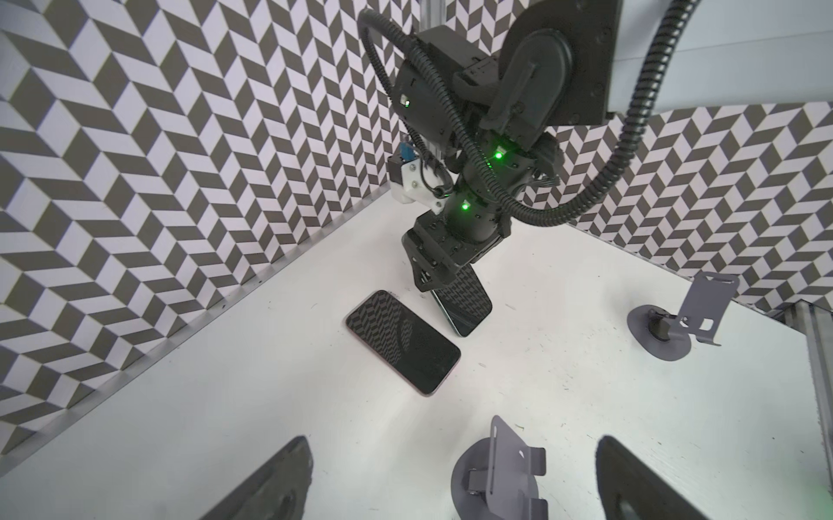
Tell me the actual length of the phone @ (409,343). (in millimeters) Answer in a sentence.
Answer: In real life, the phone @ (409,343) is about 145 millimeters long.
